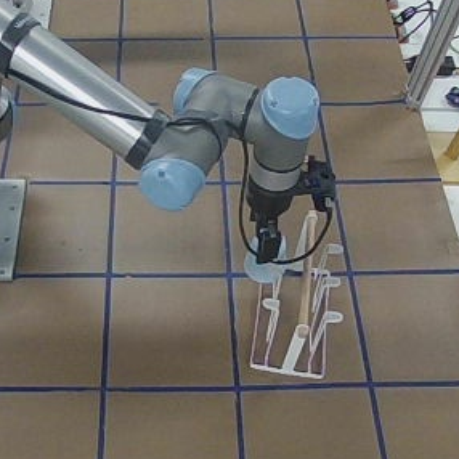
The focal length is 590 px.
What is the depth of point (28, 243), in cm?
122.1
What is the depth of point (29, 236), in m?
1.228
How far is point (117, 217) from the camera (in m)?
1.254
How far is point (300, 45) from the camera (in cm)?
151.4
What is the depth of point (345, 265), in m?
1.186
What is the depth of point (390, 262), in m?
1.189
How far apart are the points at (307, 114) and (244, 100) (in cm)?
8.7
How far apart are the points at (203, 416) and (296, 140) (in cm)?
49.5
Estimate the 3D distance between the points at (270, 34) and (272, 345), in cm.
90.5
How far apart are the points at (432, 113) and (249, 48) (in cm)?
49.1
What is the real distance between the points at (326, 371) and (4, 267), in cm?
65.3
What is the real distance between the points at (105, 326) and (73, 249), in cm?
19.4
